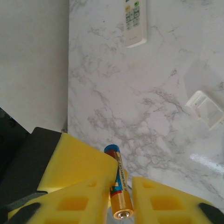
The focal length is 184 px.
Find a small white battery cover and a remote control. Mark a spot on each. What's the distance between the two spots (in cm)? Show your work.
Small white battery cover: pixel (205, 109), depth ~ 27.8 cm
Remote control: pixel (136, 24), depth ~ 35.5 cm
Gap in the image plane ~ 19.4 cm
Depth gap = 35.5 - 27.8 = 7.7 cm
Distance = sqrt(gap in the image plane**2 + depth gap**2) = sqrt(19.4**2 + 7.7**2) = 20.9 cm
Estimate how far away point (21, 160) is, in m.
0.107
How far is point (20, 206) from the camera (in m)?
0.090
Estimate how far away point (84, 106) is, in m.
0.598
